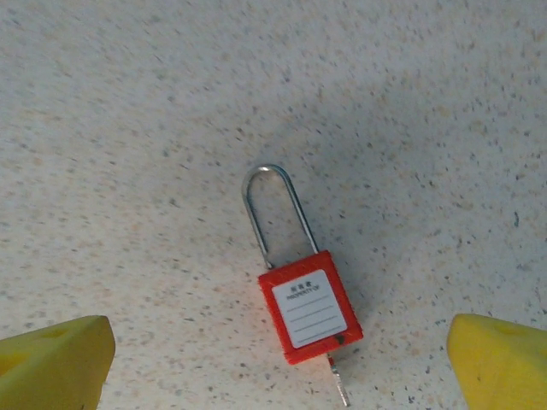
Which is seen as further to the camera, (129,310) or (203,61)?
(203,61)

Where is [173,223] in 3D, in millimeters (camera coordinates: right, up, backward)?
(-60, -9, -197)

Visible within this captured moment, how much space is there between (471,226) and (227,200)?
136 millimetres

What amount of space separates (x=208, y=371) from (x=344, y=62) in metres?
0.196

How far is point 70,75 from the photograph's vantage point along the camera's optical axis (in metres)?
0.224

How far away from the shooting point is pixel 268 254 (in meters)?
0.188

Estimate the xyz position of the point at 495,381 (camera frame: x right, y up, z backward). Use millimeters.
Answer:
(50, -39, -75)

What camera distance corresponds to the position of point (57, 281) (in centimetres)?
19.7

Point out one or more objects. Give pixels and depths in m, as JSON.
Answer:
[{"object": "red padlock", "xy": [308, 312], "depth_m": 0.160}, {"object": "key", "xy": [338, 386], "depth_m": 0.170}]

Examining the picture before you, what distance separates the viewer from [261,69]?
0.690ft

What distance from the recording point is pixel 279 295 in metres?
0.163

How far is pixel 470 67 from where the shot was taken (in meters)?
0.197

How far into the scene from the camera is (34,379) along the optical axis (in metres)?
0.066

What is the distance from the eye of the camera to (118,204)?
203mm

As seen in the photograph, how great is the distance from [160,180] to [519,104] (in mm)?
215

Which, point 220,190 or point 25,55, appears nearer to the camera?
point 220,190

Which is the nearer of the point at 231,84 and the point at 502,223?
the point at 502,223
